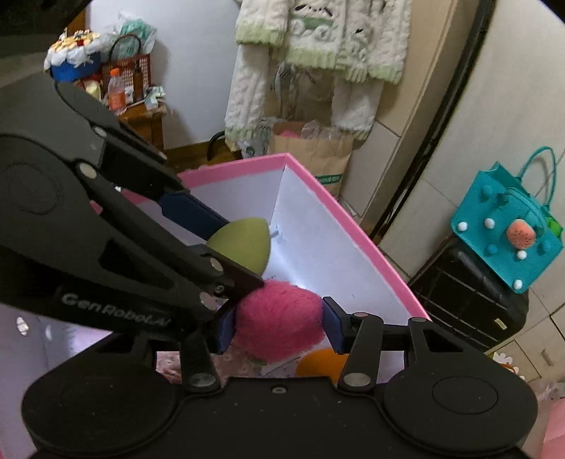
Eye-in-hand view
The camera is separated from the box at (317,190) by 20 cm.
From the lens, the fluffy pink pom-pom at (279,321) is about 13 cm away.
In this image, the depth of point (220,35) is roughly 91 cm.
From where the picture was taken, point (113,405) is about 4 cm away.
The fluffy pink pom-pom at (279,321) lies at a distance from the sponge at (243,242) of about 5 cm.
